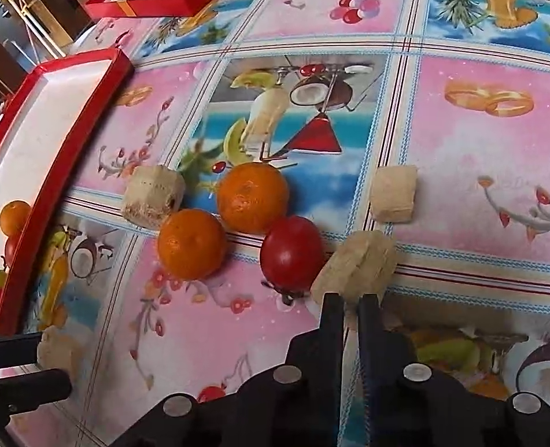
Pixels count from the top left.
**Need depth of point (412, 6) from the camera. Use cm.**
Somewhere near 22 cm.

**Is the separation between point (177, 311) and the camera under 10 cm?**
No

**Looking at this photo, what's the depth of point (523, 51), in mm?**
Approximately 171 mm.

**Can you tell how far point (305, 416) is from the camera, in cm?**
About 7 cm.

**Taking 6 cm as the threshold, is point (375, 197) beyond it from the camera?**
Yes

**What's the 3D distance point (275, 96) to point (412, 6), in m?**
I'd say 0.13 m.

